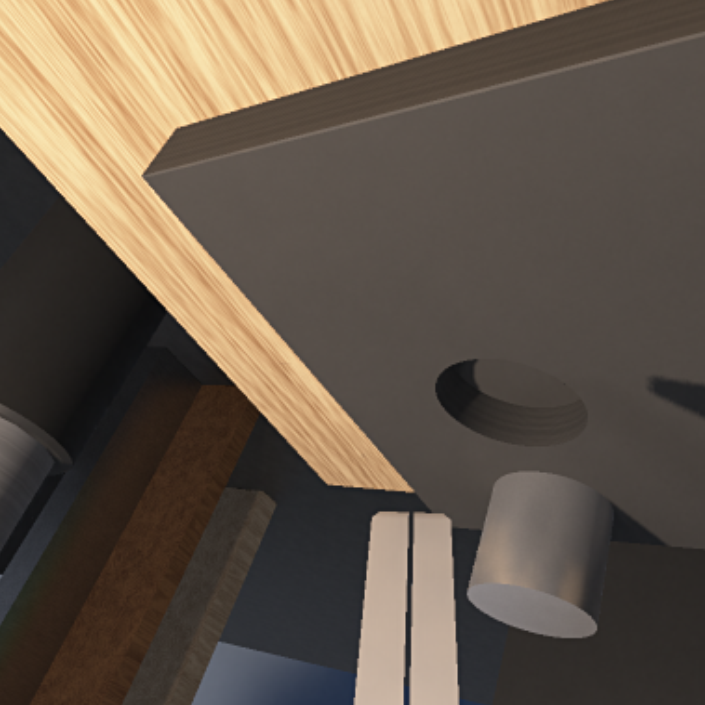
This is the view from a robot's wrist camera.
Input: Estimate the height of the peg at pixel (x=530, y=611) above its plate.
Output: ~3.8 cm
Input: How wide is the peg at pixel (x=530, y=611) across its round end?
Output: ~4.1 cm
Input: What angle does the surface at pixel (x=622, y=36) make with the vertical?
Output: ~0°
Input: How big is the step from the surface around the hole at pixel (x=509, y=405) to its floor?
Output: ~1.5 cm
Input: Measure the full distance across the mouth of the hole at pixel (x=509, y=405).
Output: ~4.5 cm
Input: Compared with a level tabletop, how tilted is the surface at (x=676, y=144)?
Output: ~0°
